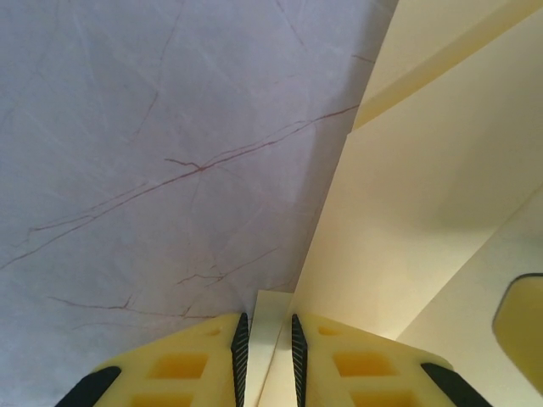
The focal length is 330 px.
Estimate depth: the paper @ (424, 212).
around 3.4 inches
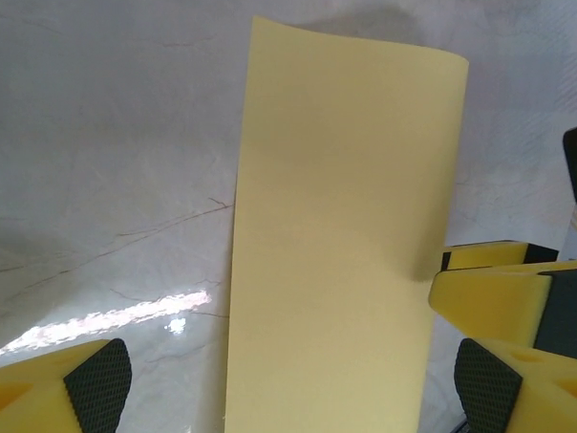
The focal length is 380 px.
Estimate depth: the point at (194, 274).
around 5.2 inches
